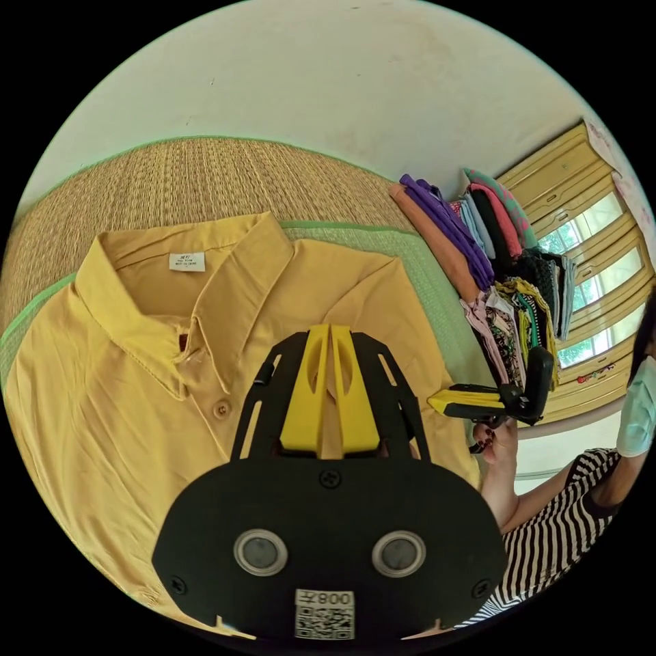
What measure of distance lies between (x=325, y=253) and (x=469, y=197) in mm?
1034

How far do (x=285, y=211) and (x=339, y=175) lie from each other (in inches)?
11.07

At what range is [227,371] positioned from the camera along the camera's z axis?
0.153m

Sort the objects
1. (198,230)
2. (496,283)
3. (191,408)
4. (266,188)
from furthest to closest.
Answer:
(496,283) > (266,188) > (198,230) > (191,408)

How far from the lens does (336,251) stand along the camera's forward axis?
0.277 m

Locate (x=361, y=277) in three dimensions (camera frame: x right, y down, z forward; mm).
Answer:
(48, -86, 288)

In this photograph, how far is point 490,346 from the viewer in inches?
20.38

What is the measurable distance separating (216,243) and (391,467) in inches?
10.01

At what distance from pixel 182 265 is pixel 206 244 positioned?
1.61 inches

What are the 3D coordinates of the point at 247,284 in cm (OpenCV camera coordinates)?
(-8.3, -4.9, 17.8)

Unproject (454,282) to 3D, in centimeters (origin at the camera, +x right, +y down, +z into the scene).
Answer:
(39.0, -16.0, 51.8)

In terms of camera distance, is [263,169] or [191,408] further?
[263,169]

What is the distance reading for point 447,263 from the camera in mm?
506

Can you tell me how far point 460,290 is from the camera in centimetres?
51.2

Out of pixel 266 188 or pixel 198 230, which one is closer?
pixel 198 230

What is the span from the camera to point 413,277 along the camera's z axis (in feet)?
1.322

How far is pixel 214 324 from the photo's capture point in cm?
14.0

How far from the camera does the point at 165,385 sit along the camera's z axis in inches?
5.08

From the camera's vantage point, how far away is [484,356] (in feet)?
1.768

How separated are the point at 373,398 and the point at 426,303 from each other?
38.8 centimetres

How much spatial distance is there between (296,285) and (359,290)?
3.82 inches

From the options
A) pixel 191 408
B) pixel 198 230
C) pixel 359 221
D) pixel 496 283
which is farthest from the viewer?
pixel 496 283

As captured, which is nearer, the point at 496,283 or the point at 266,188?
the point at 266,188
